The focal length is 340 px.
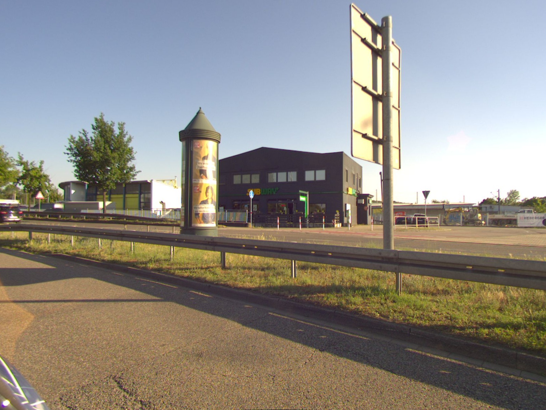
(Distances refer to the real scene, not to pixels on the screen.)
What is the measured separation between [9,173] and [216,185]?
62.4 feet

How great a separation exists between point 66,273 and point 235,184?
31.2m

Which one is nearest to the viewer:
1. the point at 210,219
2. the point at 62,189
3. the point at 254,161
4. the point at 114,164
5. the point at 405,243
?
the point at 210,219

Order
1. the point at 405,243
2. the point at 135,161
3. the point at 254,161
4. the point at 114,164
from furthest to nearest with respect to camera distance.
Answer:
the point at 254,161, the point at 135,161, the point at 114,164, the point at 405,243

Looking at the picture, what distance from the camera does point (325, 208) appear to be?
41.2 meters

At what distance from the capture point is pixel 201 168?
44.5 ft

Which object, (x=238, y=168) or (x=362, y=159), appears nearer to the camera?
(x=362, y=159)

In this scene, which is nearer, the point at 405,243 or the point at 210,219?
the point at 210,219

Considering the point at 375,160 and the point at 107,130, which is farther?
the point at 107,130

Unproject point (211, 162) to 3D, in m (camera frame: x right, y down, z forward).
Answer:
(-2.48, -1.67, 13.91)

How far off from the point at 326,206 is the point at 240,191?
34.0 ft

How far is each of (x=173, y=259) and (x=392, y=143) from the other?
5.97 metres

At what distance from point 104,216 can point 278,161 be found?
18.0 meters

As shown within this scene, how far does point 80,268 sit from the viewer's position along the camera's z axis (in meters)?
9.24

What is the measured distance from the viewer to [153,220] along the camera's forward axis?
2910 cm

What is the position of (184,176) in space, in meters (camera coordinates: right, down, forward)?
(-3.50, -1.09, 13.62)

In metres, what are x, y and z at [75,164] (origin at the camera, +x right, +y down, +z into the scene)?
(-18.59, -3.69, 32.57)

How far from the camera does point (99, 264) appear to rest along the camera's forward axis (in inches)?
355

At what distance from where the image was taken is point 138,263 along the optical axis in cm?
900

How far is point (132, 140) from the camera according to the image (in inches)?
1347

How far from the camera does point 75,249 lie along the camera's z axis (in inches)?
484

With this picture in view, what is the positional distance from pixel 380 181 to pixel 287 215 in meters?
29.1

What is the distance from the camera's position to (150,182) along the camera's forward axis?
187ft
